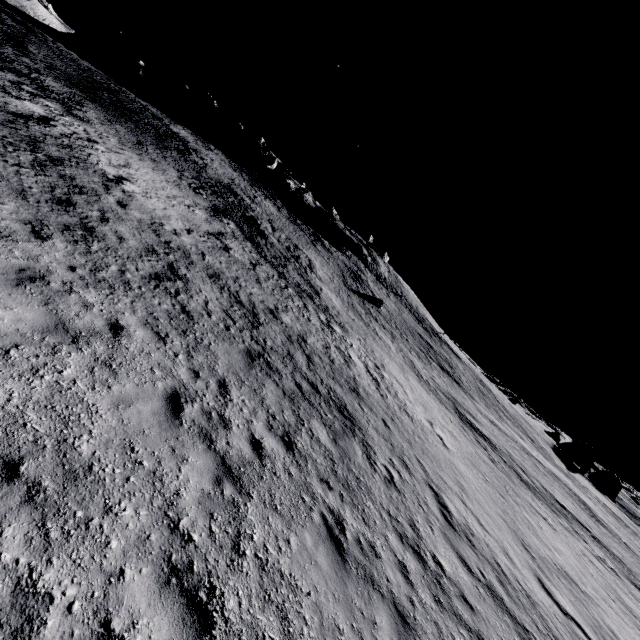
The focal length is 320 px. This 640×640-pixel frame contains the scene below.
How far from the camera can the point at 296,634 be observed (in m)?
4.30

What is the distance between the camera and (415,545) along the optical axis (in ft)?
25.8

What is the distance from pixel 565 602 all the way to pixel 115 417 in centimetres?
1543

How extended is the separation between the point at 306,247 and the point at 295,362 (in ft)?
97.5

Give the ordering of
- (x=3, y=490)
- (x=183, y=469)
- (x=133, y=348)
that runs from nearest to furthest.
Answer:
(x=3, y=490) < (x=183, y=469) < (x=133, y=348)

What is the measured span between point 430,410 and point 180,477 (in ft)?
65.1

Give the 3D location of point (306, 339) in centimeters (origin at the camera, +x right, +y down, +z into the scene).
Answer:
(-68, 98, 1603)

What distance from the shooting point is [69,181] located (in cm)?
1259

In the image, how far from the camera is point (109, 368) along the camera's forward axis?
6.05 metres

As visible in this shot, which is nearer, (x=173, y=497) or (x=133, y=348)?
(x=173, y=497)

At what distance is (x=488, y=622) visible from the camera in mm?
7270

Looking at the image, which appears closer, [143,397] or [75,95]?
[143,397]

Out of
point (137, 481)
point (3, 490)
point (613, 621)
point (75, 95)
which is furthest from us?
point (75, 95)

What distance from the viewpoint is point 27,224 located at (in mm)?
8312

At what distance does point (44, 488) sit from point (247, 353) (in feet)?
22.5

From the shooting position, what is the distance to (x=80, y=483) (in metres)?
4.09

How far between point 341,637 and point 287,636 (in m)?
1.01

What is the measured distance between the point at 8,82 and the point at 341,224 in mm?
56599

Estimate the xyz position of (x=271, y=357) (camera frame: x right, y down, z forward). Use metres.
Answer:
(-1.75, 1.35, 11.55)

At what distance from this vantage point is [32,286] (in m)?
6.51

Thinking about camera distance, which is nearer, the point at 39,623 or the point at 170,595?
the point at 39,623

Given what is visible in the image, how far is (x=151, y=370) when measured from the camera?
6789 millimetres

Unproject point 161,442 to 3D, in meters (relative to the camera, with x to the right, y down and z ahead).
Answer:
(-2.69, 2.08, 5.43)
